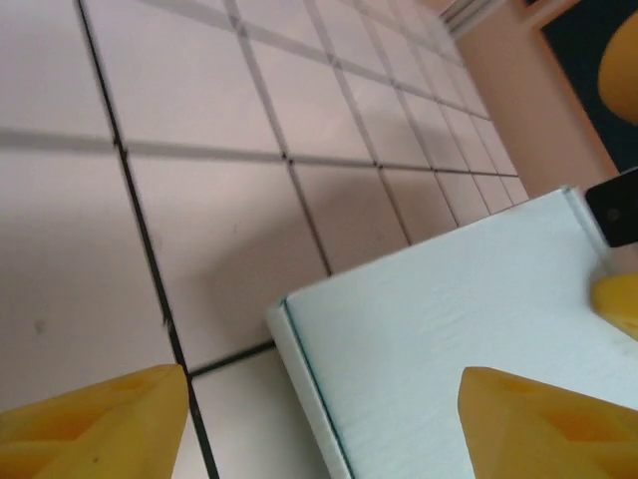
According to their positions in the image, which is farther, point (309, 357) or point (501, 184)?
point (501, 184)

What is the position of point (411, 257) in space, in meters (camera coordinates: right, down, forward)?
(0.039, 0.007, 0.162)

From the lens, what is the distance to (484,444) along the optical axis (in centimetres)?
8.2

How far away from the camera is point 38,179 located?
5.57 inches

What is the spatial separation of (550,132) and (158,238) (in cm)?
66.4

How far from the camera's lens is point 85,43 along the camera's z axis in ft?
0.578

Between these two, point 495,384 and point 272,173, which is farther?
point 272,173

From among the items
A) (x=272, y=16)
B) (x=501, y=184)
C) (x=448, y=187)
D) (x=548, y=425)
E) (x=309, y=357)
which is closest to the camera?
(x=548, y=425)

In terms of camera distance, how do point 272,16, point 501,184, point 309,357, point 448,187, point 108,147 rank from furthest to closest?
point 501,184 > point 448,187 > point 272,16 > point 108,147 > point 309,357

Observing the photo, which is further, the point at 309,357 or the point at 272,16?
the point at 272,16

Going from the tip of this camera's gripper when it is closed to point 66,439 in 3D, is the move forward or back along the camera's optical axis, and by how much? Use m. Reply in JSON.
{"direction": "back", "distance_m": 0.030}

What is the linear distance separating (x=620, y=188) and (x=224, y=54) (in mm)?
254

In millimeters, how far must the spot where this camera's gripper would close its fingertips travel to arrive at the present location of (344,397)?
54

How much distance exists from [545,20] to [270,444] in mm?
743

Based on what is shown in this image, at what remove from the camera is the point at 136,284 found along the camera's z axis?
151 millimetres

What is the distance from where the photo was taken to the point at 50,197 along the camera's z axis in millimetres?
142

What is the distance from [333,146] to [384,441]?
0.656 ft

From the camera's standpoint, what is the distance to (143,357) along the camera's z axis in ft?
0.468

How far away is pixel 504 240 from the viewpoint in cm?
17.3

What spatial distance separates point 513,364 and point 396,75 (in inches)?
13.61

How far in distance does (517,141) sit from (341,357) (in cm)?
64.5

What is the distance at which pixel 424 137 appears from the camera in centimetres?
40.5

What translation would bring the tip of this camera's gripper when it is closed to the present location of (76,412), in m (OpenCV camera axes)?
(-0.045, -0.003, -0.022)

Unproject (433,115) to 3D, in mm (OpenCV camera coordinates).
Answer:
(132, -144, 448)

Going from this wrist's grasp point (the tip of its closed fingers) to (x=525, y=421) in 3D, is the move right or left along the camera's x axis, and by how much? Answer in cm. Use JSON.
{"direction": "right", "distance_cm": 3.4}

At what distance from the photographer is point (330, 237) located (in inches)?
9.51

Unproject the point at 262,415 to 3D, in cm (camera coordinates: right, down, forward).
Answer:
(-2.3, 7.3, 16.6)
